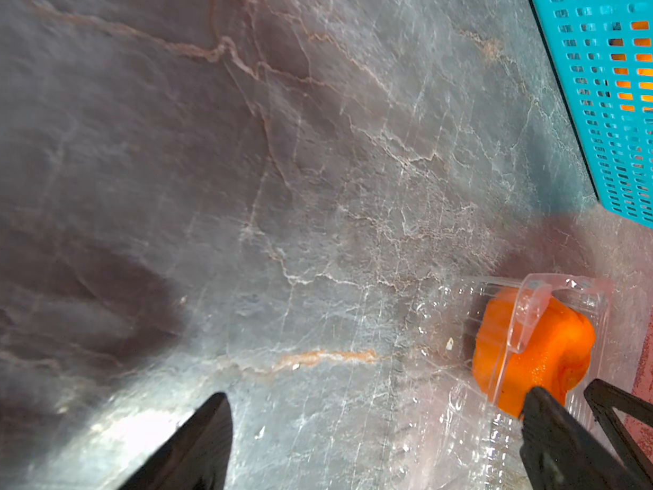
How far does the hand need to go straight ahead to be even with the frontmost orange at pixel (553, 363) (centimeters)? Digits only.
7.9
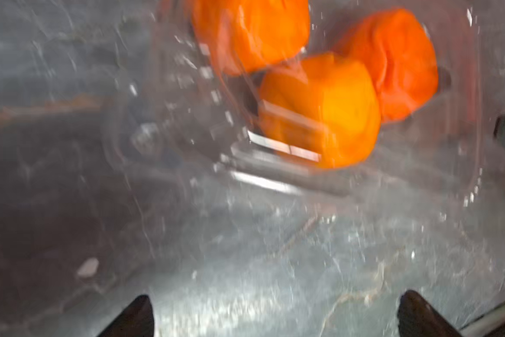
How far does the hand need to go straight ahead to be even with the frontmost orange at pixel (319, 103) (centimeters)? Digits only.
8.7
